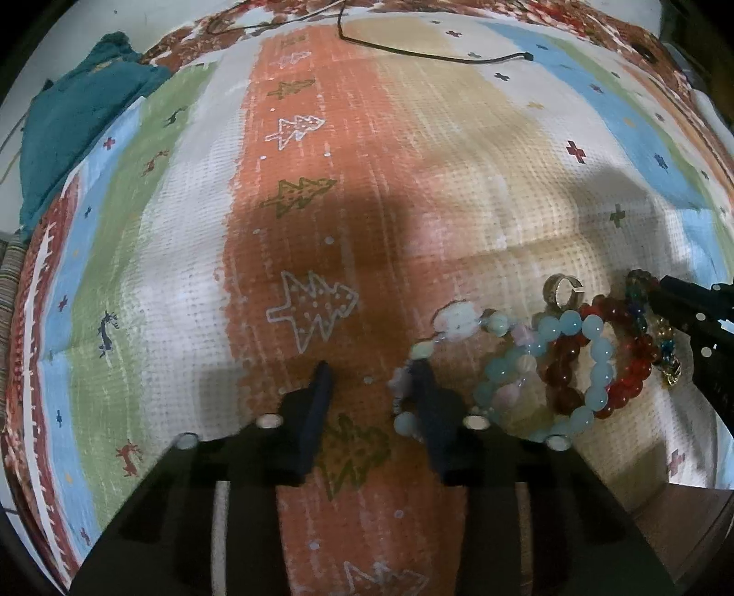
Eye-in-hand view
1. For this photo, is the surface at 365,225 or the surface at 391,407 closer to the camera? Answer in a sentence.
The surface at 391,407 is nearer the lens.
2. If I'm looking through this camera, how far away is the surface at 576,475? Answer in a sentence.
I'd estimate 5.0 centimetres.
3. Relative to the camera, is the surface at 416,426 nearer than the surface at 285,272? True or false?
True
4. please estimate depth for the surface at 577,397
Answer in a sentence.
It's about 9.4 centimetres away.
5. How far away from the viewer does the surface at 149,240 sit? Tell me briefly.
Roughly 13.9 centimetres.
